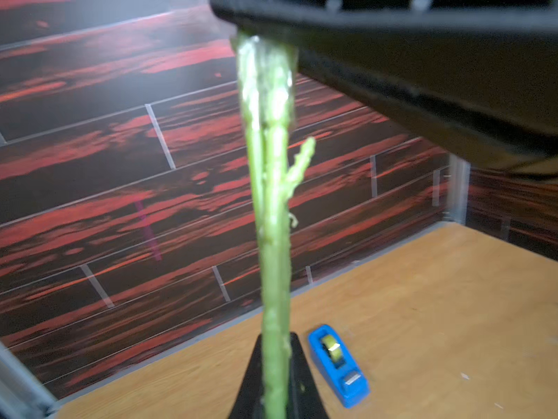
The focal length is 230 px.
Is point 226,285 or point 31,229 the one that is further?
point 226,285

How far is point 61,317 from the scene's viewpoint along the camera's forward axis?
44.9cm

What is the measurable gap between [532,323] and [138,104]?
764mm

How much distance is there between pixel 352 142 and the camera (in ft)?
1.79

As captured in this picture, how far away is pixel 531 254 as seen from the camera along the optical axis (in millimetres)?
539

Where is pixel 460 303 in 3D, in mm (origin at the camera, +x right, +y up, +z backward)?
(368, -178, -481)

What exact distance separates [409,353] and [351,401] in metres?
0.14

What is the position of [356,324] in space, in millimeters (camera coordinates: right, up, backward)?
(163, -227, -497)

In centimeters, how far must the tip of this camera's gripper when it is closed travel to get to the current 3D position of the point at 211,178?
40.9

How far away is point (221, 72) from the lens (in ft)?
1.37

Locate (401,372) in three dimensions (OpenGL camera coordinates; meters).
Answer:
(0.206, -0.258, -0.398)

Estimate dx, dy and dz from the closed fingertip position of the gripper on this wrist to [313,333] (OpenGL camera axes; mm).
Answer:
(68, -170, -350)

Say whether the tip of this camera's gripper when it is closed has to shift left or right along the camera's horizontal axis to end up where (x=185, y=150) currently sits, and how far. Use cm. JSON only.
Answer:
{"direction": "left", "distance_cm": 17.4}

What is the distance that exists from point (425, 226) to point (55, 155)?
2.899 feet

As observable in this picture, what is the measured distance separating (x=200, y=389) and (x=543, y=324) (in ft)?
2.06

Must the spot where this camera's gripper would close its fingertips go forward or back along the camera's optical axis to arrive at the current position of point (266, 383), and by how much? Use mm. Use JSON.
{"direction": "back", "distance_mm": 30}

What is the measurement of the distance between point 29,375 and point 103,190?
0.40 metres

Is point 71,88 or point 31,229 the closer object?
point 71,88

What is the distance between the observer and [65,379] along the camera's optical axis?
19.30 inches

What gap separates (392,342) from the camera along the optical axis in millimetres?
446

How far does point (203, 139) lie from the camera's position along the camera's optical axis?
0.44 metres

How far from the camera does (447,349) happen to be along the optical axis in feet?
1.35

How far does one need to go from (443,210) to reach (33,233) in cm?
97.8

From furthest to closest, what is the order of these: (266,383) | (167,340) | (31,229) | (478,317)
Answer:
(167,340)
(478,317)
(31,229)
(266,383)

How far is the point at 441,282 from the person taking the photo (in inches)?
21.05

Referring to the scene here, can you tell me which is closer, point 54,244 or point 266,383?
point 266,383

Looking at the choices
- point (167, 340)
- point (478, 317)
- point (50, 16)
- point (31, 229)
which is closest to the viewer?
point (50, 16)
